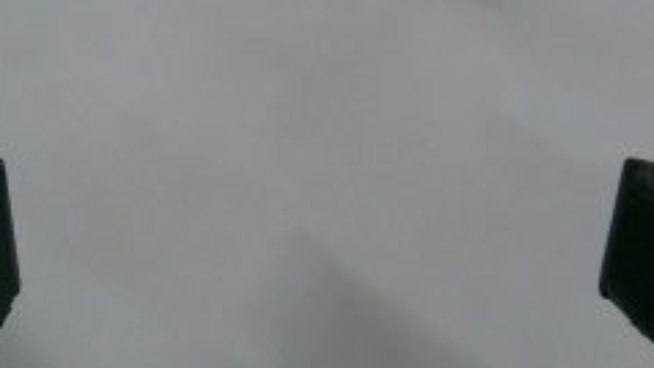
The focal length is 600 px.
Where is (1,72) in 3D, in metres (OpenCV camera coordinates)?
(-0.098, -0.033, 0.167)

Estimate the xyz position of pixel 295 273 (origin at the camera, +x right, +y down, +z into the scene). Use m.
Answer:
(-0.009, 0.023, 0.154)

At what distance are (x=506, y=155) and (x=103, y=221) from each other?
0.112 m

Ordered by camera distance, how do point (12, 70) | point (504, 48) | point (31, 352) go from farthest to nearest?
point (504, 48)
point (12, 70)
point (31, 352)

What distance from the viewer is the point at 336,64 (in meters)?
0.179

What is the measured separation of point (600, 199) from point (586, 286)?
0.025 meters

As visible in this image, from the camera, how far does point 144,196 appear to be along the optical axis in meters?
0.157

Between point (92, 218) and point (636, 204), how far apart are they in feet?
0.406

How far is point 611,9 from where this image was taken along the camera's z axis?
0.647 ft

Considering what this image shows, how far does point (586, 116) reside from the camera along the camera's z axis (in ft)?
0.594

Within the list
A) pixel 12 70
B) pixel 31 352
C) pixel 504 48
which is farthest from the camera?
pixel 504 48

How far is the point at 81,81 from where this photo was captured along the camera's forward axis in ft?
0.553

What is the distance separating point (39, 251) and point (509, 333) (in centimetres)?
12.0

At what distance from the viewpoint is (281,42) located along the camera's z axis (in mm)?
181

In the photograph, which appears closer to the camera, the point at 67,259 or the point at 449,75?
the point at 67,259

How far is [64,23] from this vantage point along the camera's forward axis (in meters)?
0.175

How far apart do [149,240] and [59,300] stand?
0.027m

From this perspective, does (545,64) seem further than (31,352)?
Yes

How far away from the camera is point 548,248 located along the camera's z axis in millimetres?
164

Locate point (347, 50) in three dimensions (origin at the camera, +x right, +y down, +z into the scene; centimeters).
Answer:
(0.6, -4.1, 18.2)

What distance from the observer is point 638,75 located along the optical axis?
189 mm

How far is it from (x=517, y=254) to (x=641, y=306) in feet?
0.247

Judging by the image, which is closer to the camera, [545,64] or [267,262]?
[267,262]
